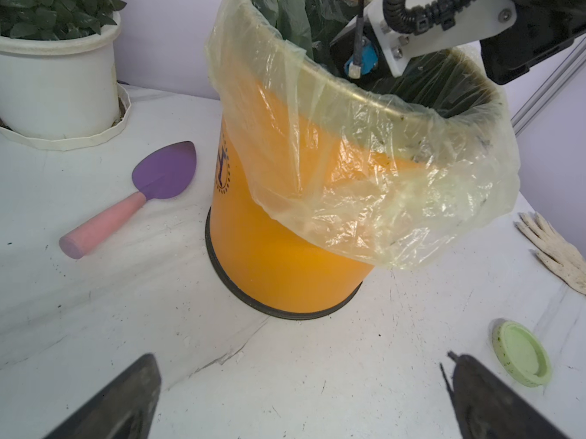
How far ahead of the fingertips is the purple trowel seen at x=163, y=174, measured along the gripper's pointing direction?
31.6cm
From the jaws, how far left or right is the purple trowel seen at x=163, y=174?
Left by 20.4cm
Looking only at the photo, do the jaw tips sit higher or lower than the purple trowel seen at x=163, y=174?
Lower
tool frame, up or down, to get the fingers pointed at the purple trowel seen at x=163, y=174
Down
